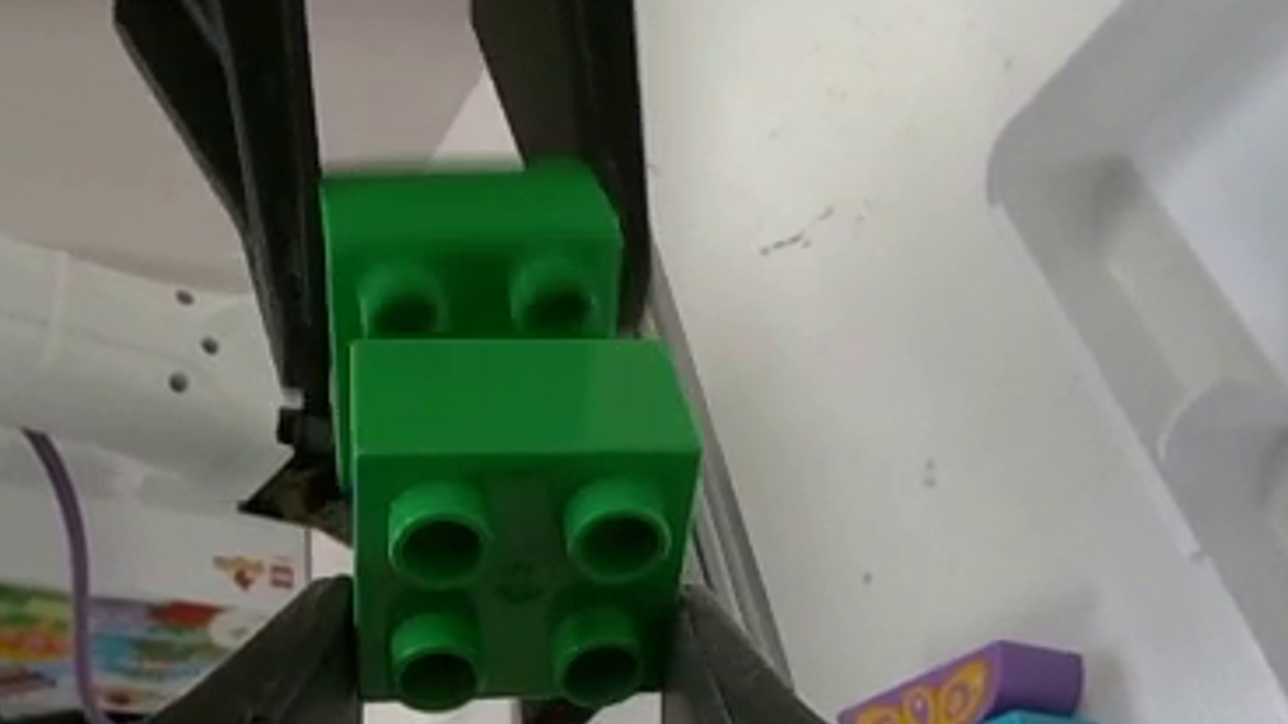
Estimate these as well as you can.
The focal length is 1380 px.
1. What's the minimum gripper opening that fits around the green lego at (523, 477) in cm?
About 3.0 centimeters
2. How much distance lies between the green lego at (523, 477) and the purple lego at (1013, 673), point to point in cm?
About 26.3 centimeters
